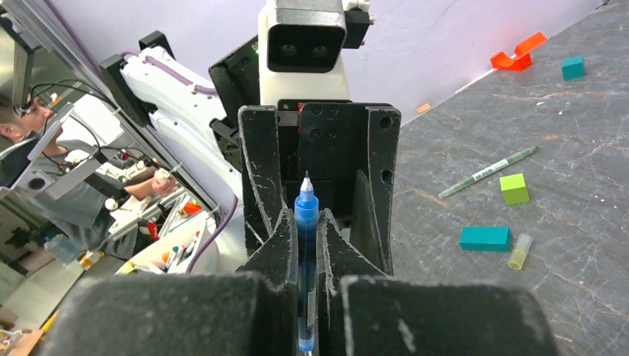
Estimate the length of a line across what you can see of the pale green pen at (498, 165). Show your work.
Physical size: about 14.5 cm
Endpoints: (438, 196), (538, 146)
Size in pixels = sqrt((538 - 438)^2 + (196 - 146)^2) = 112 px
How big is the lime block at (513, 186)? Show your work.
Physical size: about 3.4 cm
Endpoints: (511, 175), (517, 203)
Size in pixels = sqrt((517 - 511)^2 + (203 - 175)^2) = 29 px
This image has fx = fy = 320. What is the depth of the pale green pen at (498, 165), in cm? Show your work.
Depth = focal length * physical size / size in pixels = 320 * 14.5 / 112 = 41.4 cm
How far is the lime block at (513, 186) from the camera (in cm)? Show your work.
Depth = focal length * physical size / size in pixels = 320 * 3.4 / 29 = 37.5 cm
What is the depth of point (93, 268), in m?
4.071
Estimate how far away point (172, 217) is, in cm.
105.4
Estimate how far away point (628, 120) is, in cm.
38.7
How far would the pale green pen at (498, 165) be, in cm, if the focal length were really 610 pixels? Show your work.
Depth = focal length * physical size / size in pixels = 610 * 14.5 / 112 = 79.0 cm
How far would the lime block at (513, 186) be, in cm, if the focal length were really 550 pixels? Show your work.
Depth = focal length * physical size / size in pixels = 550 * 3.4 / 29 = 64.5 cm
